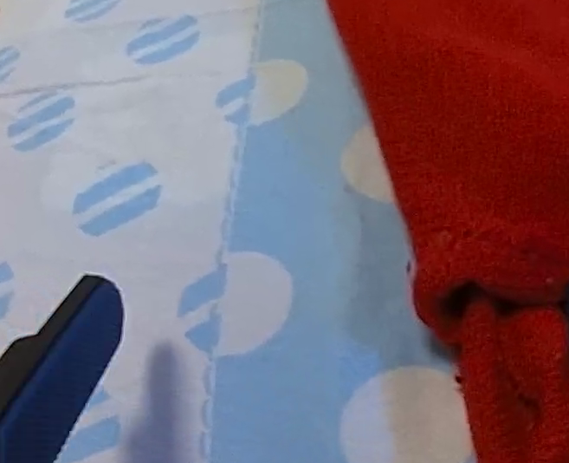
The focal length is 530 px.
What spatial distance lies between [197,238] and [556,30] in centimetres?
12.0

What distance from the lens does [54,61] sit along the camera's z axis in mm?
191

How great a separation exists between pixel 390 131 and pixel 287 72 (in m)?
0.05

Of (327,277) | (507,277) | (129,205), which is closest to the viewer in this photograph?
(507,277)

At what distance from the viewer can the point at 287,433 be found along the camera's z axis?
4.30 inches

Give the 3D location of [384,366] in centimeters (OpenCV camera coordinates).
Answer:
(2.1, 3.0, 11.2)

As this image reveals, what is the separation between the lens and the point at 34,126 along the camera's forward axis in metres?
0.17

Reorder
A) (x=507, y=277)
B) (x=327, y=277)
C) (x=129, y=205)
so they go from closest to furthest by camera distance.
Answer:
(x=507, y=277) < (x=327, y=277) < (x=129, y=205)

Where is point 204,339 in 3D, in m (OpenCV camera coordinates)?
(-0.019, 0.026, 0.124)

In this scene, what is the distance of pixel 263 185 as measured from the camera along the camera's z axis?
5.62 inches

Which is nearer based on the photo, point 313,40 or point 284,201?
point 284,201

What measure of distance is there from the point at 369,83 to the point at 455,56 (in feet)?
0.08

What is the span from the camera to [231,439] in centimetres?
11.1

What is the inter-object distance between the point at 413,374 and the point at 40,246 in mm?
110

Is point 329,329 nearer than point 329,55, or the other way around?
point 329,329

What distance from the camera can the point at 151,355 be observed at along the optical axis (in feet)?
0.41

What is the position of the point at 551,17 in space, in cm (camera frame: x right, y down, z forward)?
(8.2, -6.4, 13.9)

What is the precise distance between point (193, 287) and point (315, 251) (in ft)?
0.10

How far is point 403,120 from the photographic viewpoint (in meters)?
0.13

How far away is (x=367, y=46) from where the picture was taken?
139mm

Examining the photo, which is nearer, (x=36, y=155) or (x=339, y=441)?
(x=339, y=441)

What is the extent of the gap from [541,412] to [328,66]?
0.12 meters

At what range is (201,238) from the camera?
0.456 feet
